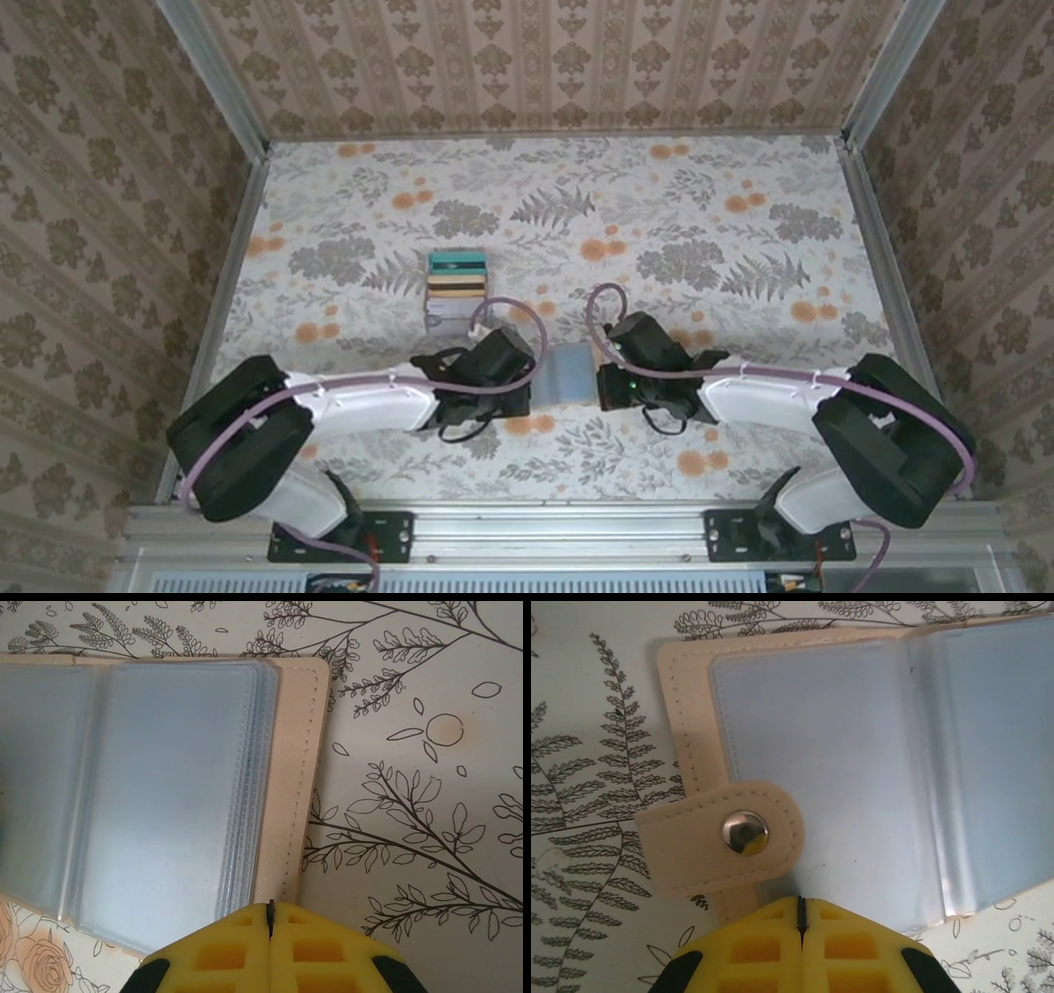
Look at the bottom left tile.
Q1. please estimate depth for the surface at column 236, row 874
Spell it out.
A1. ten centimetres

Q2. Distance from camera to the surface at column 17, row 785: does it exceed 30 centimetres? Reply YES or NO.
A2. NO

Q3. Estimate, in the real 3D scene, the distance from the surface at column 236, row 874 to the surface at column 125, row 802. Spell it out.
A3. five centimetres

